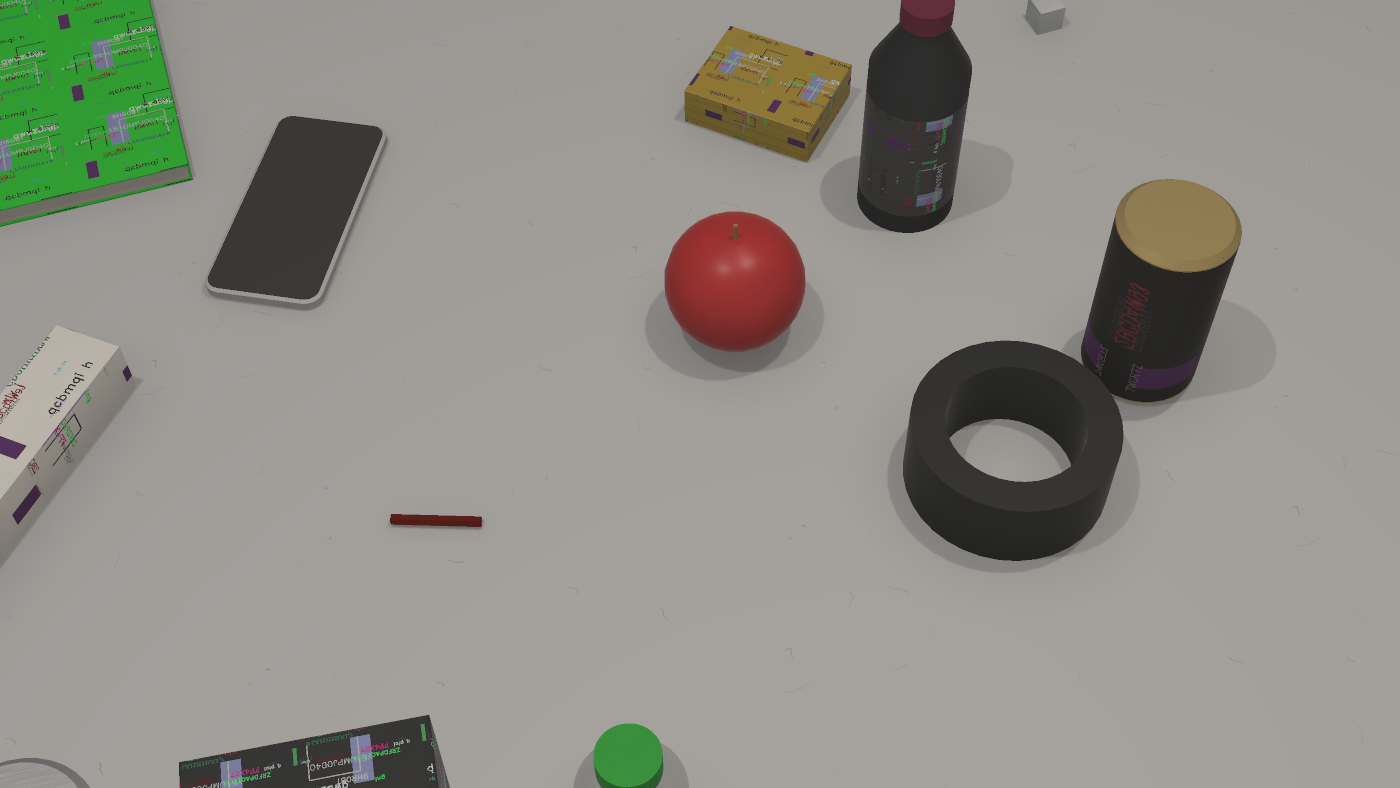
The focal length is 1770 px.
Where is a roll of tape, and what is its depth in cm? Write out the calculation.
Position in the image: (1033, 401)
Opposite edges: (992, 558), (1032, 343)
Size in the image = √((1032 − 992)² + (558 − 343)²) = 219 px
Physical size ≈ 12.3 cm
Depth = focal length × physical size ÷ size in the image = 1770 × 12.3 ÷ 219 = 99.4 cm
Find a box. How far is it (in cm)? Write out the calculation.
Position in the image: (768, 93)
Opposite edges: (700, 69), (835, 115)
Size in the image = √((835 − 700)² + (115 − 69)²) = 143 px
Physical size ≈ 9.2 cm
Depth = focal length × physical size ÷ size in the image = 1770 × 9.2 ÷ 143 = 113.9 cm
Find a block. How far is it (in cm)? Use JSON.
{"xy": [1045, 15], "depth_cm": 119.0}
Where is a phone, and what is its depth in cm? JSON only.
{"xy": [297, 213], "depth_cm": 109.8}
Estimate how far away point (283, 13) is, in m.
1.223
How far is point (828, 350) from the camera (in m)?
1.040
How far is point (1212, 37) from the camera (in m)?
1.200
